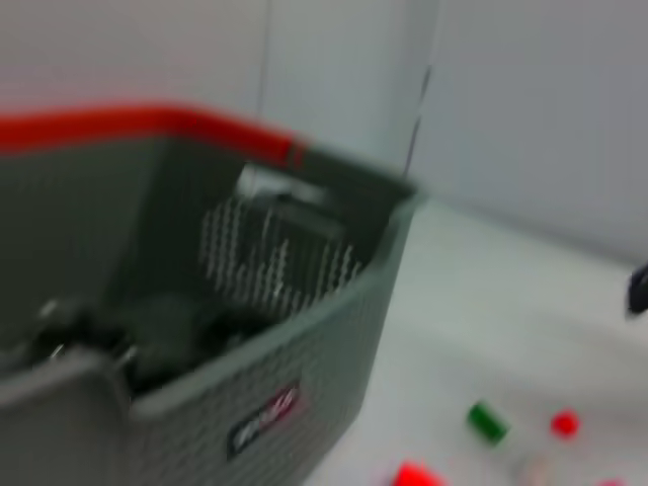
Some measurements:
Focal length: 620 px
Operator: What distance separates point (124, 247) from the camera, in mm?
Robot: 531 mm from the camera.
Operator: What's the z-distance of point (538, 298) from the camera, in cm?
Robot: It's roughly 73 cm from the lens.
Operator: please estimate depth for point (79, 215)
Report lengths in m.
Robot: The depth is 0.48 m.
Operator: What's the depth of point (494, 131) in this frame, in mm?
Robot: Looks like 921 mm.
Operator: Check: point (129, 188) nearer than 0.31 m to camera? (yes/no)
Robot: No.
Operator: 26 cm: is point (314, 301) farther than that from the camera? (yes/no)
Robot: Yes.
